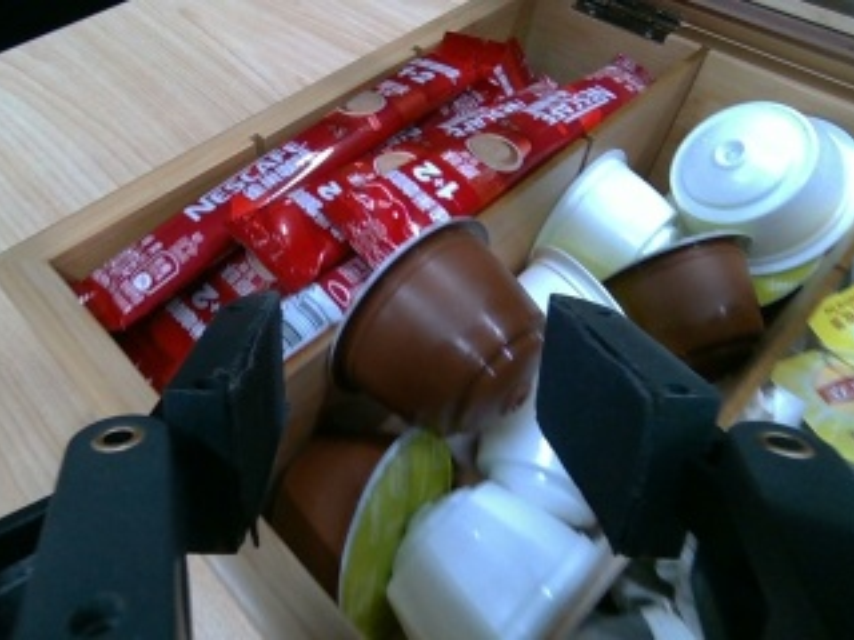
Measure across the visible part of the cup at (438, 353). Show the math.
True size ≈ 4.1 cm
Endpoints: (405, 417), (490, 254)
Size in pixels = √((490 - 405)² + (417 - 254)²) = 184 px
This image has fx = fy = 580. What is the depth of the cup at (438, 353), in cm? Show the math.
Depth = focal length × true size / size in pixels = 580 × 4.1 / 184 = 12.9 cm
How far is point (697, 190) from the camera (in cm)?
17.2
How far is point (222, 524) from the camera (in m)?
0.075
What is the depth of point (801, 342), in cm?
15.2
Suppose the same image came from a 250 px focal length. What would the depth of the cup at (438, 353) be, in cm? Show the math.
Depth = focal length × true size / size in pixels = 250 × 4.1 / 184 = 5.6 cm
